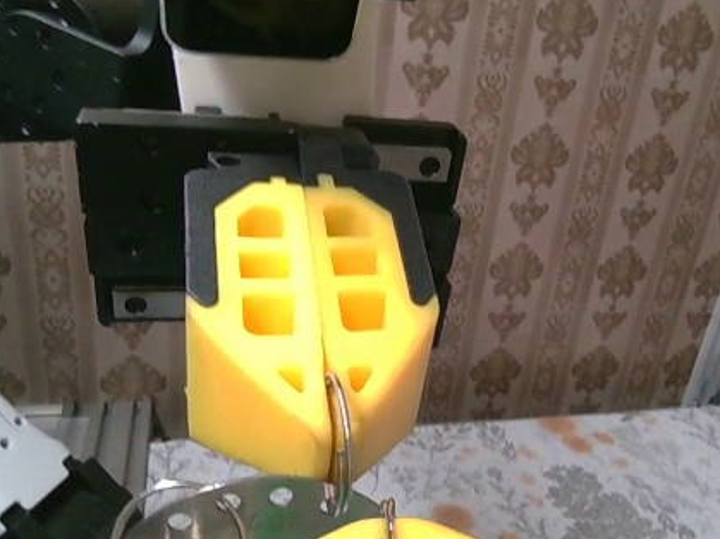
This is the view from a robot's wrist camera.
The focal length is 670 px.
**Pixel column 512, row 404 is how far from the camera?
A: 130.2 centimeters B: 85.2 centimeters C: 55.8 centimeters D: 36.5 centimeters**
B

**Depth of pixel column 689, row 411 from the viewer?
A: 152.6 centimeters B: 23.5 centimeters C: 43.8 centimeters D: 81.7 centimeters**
D

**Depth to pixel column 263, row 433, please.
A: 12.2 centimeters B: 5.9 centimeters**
A

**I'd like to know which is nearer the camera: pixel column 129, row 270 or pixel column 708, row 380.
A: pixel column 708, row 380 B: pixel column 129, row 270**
B

